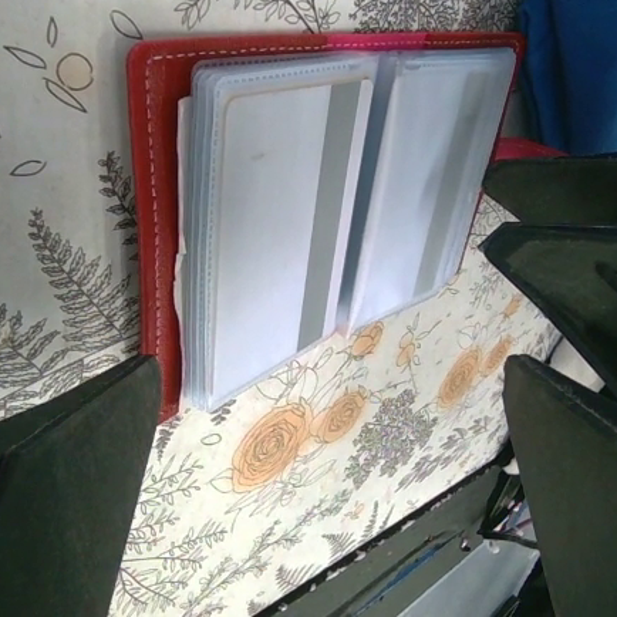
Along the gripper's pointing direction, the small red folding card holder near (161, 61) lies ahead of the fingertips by 0.03m.
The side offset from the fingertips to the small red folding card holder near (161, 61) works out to 0.04m to the left.
